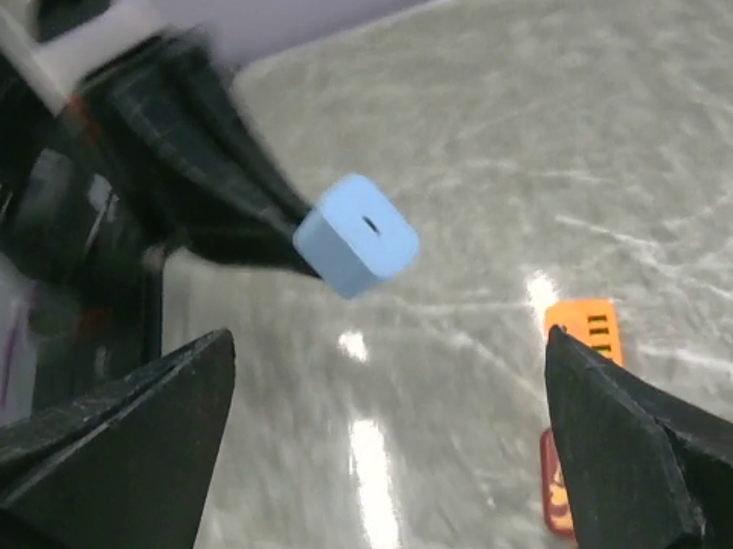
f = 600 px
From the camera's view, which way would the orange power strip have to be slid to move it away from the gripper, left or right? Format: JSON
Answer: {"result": "right"}
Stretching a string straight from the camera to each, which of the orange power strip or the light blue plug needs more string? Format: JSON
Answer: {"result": "the orange power strip"}
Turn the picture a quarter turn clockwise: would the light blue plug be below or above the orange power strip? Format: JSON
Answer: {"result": "above"}
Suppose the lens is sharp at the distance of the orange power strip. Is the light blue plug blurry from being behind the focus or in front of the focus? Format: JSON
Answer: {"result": "in front of the focus"}
